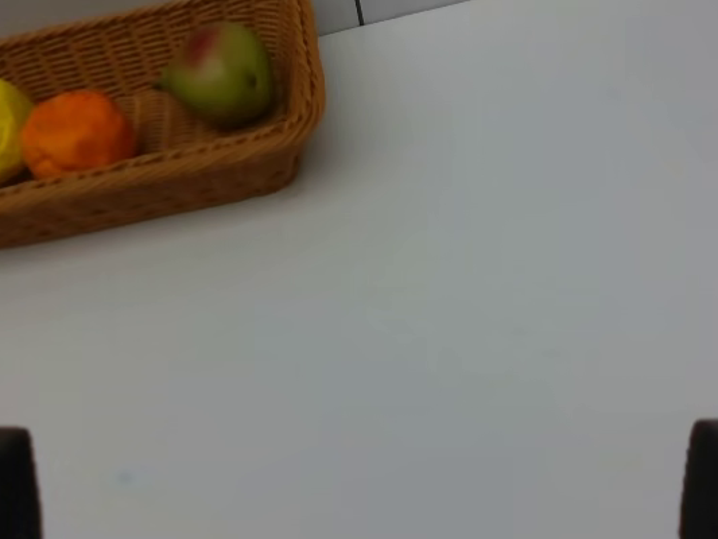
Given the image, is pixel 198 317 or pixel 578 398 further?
pixel 198 317

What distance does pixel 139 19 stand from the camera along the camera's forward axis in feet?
2.01

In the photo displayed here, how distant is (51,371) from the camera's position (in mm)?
489

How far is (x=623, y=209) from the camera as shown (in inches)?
19.17

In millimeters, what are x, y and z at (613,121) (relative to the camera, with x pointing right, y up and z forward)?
(166, 96, 535)

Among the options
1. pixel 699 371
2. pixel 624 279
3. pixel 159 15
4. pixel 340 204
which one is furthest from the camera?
pixel 159 15

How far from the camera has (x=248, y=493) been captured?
41.3 centimetres

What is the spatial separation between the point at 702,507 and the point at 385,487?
297mm

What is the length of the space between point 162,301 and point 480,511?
0.24 meters

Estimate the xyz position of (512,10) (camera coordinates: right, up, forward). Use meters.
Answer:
(0.119, 0.202, 0.637)

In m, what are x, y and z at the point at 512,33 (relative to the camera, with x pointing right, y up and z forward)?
(0.116, 0.179, 0.618)

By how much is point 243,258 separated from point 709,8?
37.8 centimetres

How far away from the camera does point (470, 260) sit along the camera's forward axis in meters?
0.48

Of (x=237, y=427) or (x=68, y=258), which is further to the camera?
(x=68, y=258)

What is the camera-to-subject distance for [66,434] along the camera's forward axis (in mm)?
457

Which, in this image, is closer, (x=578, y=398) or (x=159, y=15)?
(x=578, y=398)

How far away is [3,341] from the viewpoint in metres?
0.51

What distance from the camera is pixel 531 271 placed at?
469mm

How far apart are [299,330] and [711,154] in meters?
0.27

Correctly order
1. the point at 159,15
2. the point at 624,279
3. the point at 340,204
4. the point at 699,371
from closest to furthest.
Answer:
the point at 699,371, the point at 624,279, the point at 340,204, the point at 159,15

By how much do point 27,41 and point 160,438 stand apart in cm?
34.6

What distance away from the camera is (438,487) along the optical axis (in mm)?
396

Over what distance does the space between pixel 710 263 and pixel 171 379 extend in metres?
0.31
